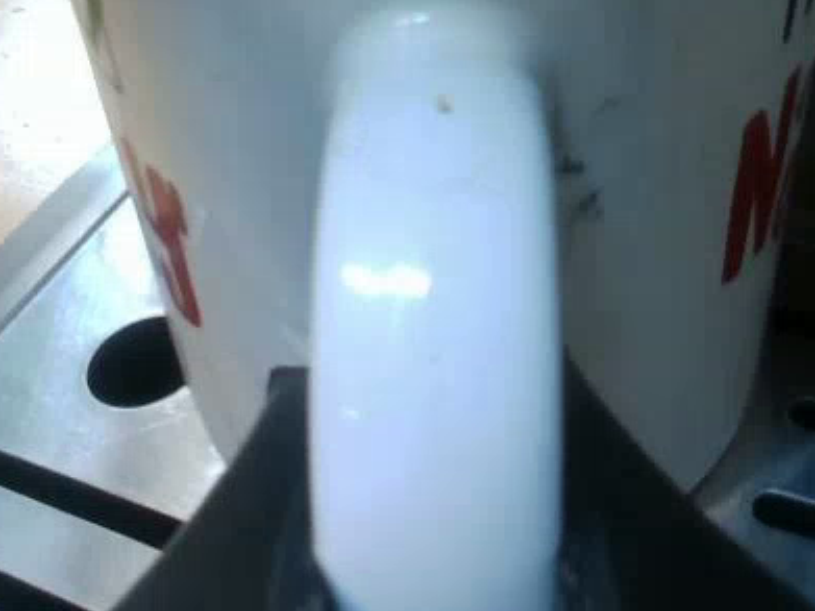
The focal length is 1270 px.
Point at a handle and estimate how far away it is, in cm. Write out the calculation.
Pixel: (434, 267)
Edge pixels: (313, 324), (557, 324)
Apparent size = 557 - 313 = 244 px
Real size ≈ 1.6 cm
Depth = focal length × real size / apparent size = 1270 × 1.6 / 244 = 8.3 cm
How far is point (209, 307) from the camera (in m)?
0.14
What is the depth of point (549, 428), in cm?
8.4
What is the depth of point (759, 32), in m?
0.12
